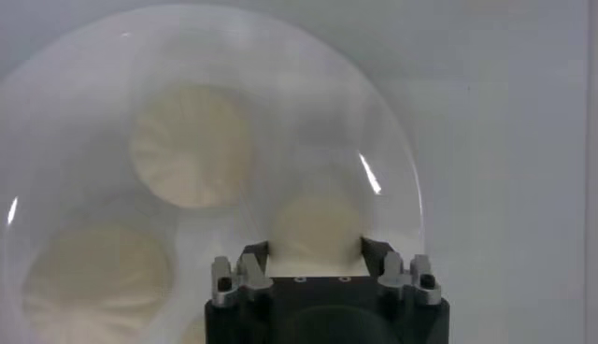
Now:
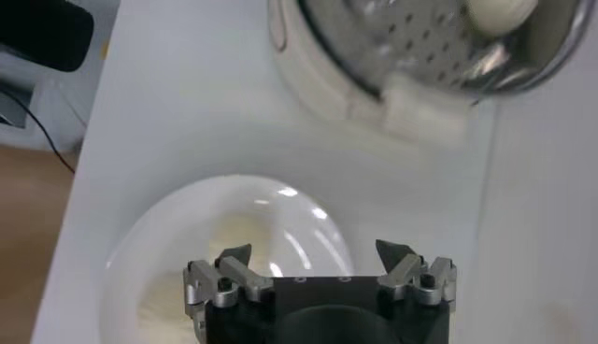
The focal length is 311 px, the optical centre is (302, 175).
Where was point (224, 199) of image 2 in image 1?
[148, 70]
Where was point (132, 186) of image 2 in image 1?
out of view
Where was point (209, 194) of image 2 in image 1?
[115, 65]
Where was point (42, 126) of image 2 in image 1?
out of view
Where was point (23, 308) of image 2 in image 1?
hidden
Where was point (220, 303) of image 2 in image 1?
on the gripper
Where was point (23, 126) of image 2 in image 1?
out of view
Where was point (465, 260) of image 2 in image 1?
[579, 115]
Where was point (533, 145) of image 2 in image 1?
out of view
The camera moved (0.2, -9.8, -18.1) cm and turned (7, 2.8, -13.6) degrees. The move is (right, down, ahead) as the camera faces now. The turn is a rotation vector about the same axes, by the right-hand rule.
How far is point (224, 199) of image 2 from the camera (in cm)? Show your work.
Match in image 1: (148, 70)
Lens distortion: small
Without the rotation = (148, 70) rotated by (-7, -2.8, 13.6) degrees = (160, 75)
Parallax in y = 75 − 199 = -124 px
Pixels from centre = 75 − 175 = -100 px
Depth = (focal length × move down − pixels from centre × move ahead) / parallax = (311 × (-9.8) − (-100) × (-18.1)) / (-124) = (-3047.8 − 1810) / (-124) = -4857.8 / (-124) = 39.2 cm
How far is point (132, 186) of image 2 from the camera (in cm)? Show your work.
Match in image 1: out of view, so can't triangulate
Depth by eye ≈ 37.1 cm
